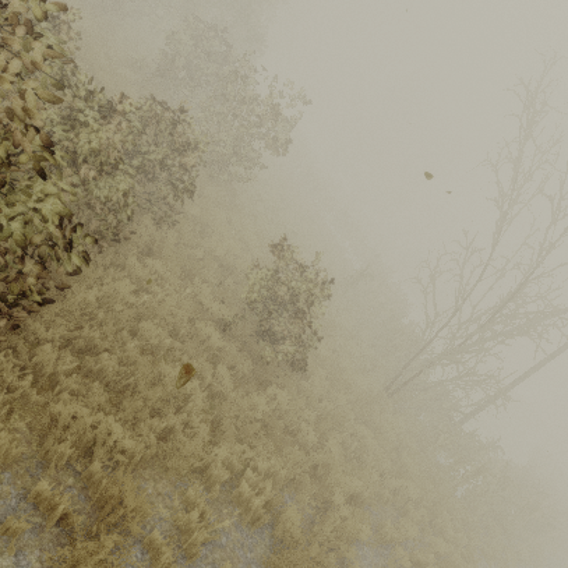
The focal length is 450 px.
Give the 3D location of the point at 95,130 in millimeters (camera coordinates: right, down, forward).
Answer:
(-2546, -2069, 6357)

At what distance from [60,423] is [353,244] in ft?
101

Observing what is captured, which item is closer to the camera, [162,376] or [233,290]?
[162,376]

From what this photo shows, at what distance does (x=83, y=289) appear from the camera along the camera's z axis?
21.3ft

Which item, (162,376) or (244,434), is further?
(244,434)

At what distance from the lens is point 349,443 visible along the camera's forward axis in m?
10.3

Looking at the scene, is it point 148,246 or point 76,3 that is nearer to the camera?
point 148,246

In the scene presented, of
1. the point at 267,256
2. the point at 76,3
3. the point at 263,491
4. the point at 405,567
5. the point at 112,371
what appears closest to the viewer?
the point at 112,371

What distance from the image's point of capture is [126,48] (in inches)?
722

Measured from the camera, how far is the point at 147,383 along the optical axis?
639cm

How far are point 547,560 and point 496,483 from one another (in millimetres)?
6607

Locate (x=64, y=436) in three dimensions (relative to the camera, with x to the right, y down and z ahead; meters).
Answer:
(-2.37, 1.67, 4.90)

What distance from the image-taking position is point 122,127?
21.7 feet

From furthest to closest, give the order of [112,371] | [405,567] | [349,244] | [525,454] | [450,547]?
[525,454], [349,244], [450,547], [405,567], [112,371]

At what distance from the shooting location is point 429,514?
1103 cm

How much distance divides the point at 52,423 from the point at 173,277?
158 inches

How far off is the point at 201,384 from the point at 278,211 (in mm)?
13110

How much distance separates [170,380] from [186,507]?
1673 millimetres

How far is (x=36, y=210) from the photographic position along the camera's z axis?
155 inches

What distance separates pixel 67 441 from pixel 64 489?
0.47 metres

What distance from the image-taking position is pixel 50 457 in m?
4.69

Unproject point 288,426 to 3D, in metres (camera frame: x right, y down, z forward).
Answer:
(0.11, 2.91, 8.93)

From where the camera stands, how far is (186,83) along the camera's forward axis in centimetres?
1727
